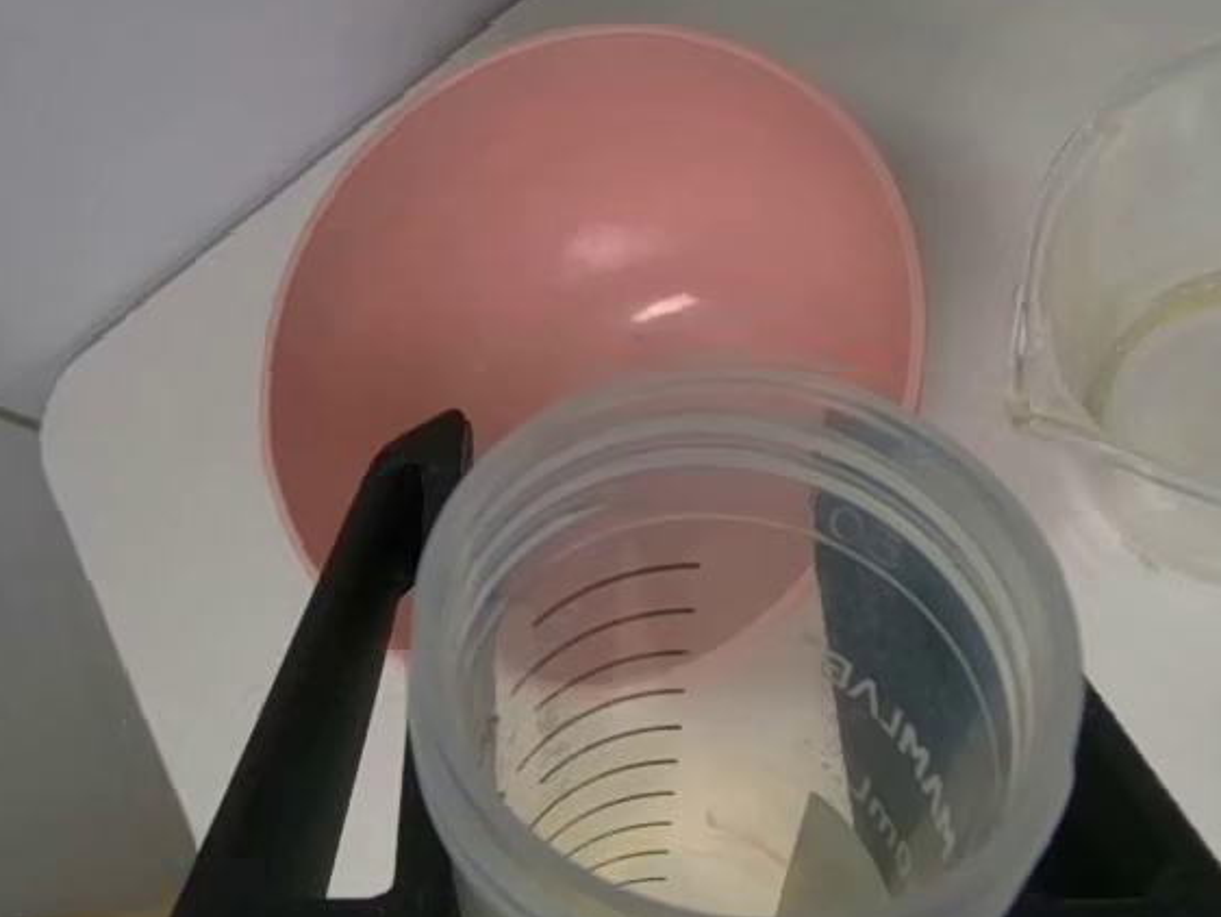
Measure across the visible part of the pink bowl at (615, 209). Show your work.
Real span: about 14.5 cm
Edges: (267, 346), (889, 175)
Span in pixels = sqrt((889 - 267)^2 + (346 - 175)^2) = 645 px
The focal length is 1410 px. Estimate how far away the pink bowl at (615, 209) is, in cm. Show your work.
Depth = focal length * real span / span in pixels = 1410 * 14.5 / 645 = 31.7 cm
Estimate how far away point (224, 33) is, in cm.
36.4
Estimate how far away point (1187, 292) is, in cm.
32.1
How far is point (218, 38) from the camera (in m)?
0.363
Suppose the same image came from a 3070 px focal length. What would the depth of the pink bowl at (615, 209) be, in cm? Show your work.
Depth = focal length * real span / span in pixels = 3070 * 14.5 / 645 = 69.0 cm
